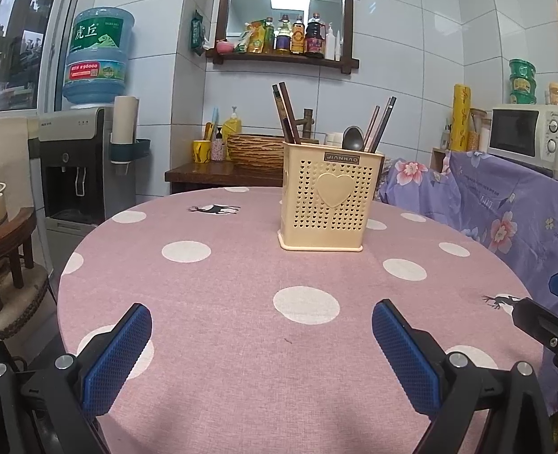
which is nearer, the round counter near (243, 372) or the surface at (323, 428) The surface at (323, 428).
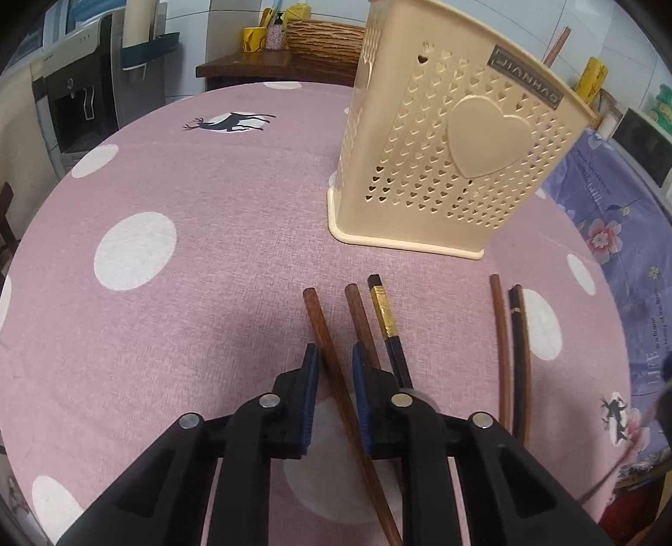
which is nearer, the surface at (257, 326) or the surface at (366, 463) The surface at (366, 463).
